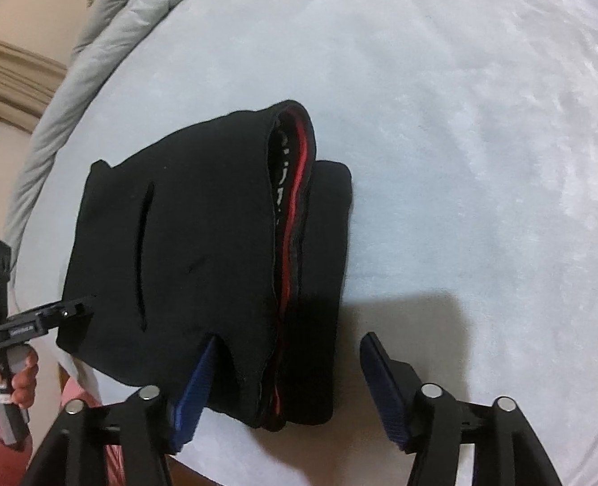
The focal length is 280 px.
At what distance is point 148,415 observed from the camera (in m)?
0.055

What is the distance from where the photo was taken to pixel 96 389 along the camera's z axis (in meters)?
0.238

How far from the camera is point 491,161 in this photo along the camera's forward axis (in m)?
0.129

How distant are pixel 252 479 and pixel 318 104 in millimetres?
285

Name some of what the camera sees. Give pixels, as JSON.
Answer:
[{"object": "slit pocket", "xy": [139, 254]}, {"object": "grey duvet", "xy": [111, 19]}]

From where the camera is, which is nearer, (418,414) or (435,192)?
(418,414)

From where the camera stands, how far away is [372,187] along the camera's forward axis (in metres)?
0.156

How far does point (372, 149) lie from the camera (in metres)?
0.162

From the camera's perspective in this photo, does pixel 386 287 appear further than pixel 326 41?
No

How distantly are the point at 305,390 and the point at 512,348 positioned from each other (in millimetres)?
114

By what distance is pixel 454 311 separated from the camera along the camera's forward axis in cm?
12.1

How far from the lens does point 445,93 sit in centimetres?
15.0

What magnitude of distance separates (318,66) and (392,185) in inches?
5.36

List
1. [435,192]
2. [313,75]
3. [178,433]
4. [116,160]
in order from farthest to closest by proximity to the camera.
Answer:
[116,160]
[313,75]
[435,192]
[178,433]

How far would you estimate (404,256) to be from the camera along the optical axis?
0.457 ft

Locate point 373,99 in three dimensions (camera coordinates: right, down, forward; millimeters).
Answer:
(53, -104, 172)

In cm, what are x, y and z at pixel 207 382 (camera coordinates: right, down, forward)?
(-3.4, 5.1, 8.8)

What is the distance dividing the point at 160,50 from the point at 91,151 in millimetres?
234
